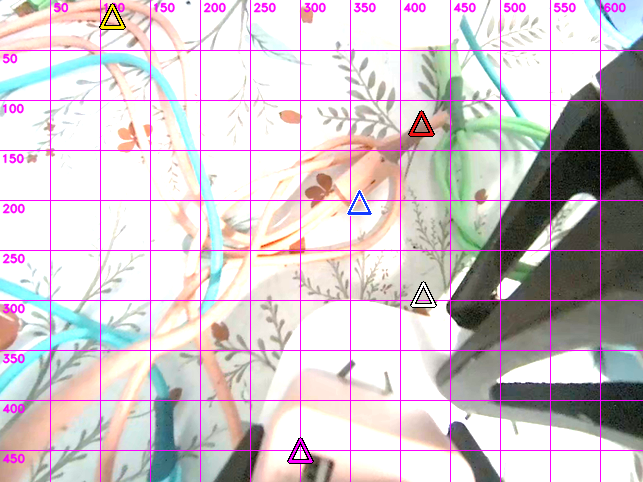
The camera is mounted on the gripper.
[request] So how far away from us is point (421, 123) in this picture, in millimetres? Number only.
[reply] 139
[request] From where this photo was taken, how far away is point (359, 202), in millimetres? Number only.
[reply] 161
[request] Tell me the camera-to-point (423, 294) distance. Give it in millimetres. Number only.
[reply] 154
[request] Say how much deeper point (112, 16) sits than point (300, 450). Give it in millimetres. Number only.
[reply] 100
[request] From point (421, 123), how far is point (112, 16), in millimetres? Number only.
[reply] 141
